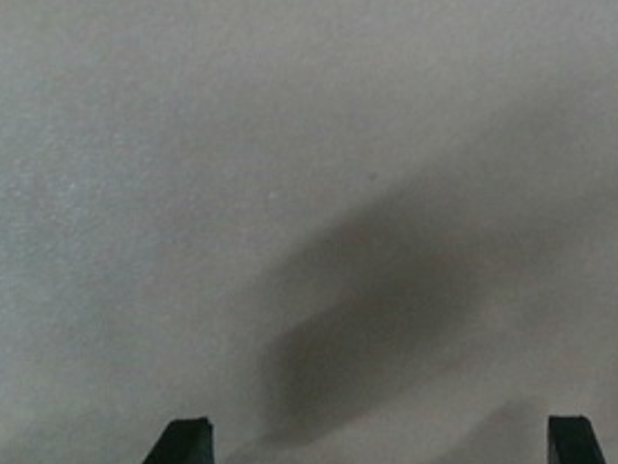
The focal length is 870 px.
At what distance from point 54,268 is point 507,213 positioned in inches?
3.48

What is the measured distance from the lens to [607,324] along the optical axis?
16.4 cm

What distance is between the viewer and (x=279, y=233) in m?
0.169

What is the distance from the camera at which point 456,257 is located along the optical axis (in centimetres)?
16.5

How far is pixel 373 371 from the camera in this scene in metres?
0.174

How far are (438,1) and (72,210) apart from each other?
81mm

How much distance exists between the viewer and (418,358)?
0.172m

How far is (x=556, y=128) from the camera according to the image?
15.6 cm

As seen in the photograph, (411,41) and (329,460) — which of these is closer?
(411,41)

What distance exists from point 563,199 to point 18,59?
0.346 ft

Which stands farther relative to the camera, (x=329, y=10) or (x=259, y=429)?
(x=259, y=429)

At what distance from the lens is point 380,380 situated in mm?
174

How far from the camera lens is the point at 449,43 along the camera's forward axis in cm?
15.5

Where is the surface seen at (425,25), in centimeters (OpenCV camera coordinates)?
(2.1, -3.8, 15.4)

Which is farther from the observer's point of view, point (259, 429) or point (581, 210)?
point (259, 429)

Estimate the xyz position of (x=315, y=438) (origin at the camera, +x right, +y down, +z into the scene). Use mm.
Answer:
(2, 41, 179)

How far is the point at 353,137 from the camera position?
0.531 ft

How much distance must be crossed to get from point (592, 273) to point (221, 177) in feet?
0.240

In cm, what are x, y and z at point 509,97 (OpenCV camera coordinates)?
(3.7, -2.5, 15.5)

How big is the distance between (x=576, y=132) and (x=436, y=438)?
2.64 inches

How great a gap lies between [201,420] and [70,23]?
0.077 m
